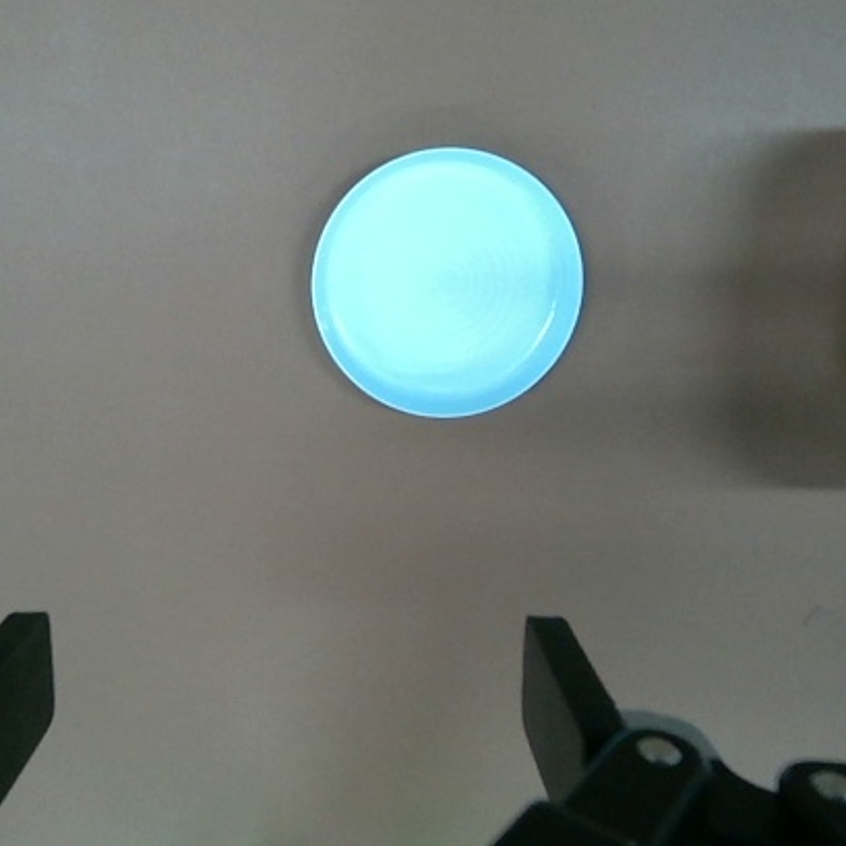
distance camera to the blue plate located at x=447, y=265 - 56.3 cm
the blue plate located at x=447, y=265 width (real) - 18.6 cm
